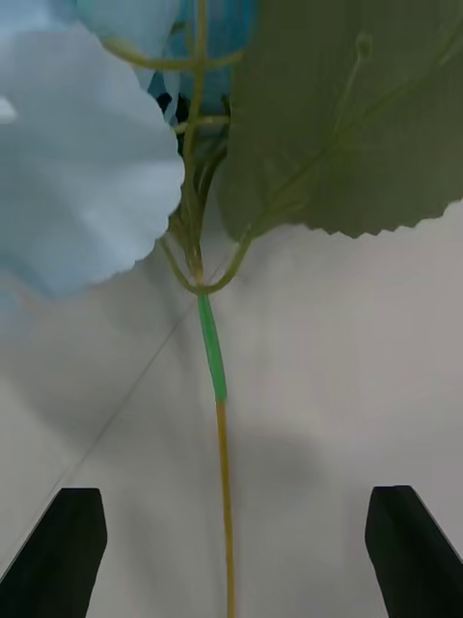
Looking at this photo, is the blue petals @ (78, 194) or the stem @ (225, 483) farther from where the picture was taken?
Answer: the stem
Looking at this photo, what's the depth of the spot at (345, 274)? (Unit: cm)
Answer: 12.3 cm
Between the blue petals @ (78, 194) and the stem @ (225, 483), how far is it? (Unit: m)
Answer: 0.105 m
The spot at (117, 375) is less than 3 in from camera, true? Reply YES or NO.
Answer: NO
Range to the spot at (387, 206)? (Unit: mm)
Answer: 116 mm
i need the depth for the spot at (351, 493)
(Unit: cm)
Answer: 12.5 cm
